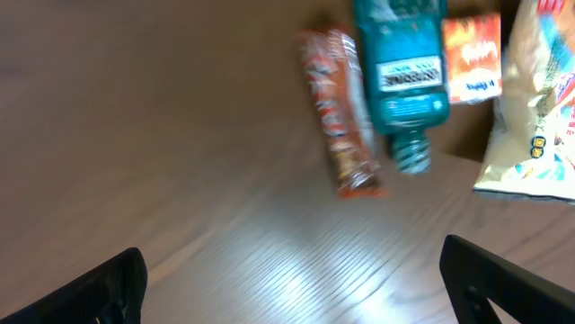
[request] Estimate the gripper-frame move that brings the fingertips to the blue bottle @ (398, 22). No need to be exact.
[reply] Right 100mm, up 76mm and forward 215mm
